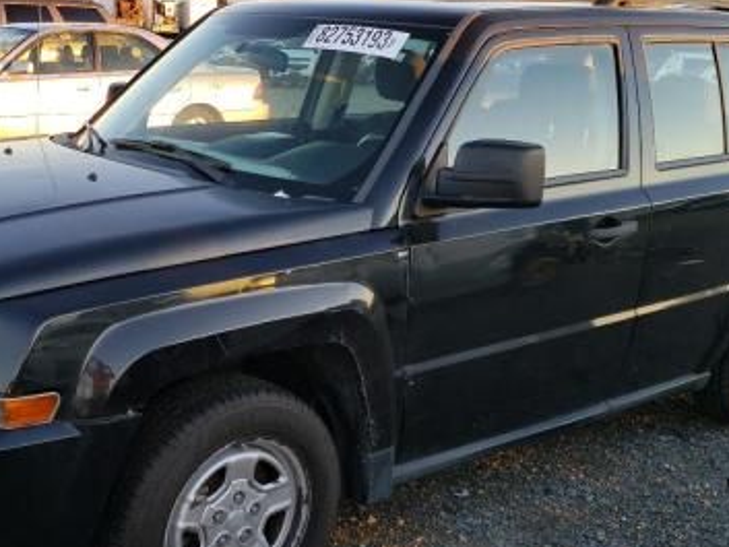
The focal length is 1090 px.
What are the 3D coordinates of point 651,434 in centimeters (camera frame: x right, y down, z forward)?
(135, 76, 521)

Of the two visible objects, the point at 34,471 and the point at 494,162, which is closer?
the point at 34,471

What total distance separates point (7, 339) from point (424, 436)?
5.10 feet

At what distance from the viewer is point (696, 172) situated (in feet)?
14.8

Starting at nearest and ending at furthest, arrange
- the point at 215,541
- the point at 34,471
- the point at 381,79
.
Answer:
the point at 34,471, the point at 215,541, the point at 381,79

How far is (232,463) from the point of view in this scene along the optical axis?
121 inches

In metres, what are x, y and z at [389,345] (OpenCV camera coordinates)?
(0.08, 0.23, 3.39)

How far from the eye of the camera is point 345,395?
11.0 feet

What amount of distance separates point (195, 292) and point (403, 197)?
2.69ft

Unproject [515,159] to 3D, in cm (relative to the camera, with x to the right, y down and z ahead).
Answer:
(44, -33, 324)

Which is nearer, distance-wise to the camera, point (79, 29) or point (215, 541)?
point (215, 541)

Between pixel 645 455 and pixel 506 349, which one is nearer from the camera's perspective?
pixel 506 349

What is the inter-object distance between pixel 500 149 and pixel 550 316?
35.5 inches

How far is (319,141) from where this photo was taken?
144 inches

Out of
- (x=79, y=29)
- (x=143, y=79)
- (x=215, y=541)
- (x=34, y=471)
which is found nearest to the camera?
(x=34, y=471)

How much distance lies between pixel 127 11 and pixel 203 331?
29.5 metres

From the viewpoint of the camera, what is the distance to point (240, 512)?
315 centimetres

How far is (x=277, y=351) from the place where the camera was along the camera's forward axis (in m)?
3.14

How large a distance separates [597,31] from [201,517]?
7.66 ft

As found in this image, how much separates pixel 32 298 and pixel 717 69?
3.26 metres

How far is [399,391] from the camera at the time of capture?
11.4 feet

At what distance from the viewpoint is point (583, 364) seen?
416cm

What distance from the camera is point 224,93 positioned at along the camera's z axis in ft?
13.5
